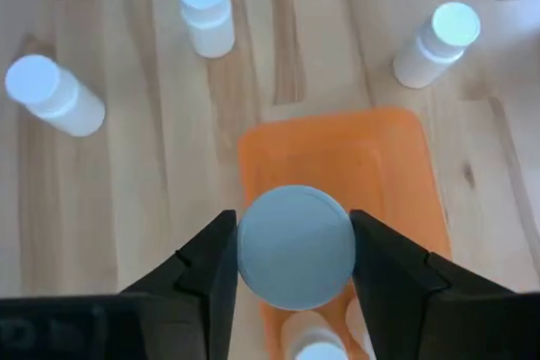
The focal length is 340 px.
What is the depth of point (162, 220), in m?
0.28
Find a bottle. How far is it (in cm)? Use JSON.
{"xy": [43, 85], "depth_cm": 22.8}
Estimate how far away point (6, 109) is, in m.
0.29
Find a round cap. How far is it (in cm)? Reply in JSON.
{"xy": [296, 239], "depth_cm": 9.6}
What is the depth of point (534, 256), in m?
0.28
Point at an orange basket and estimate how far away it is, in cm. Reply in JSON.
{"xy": [351, 154], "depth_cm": 29.5}
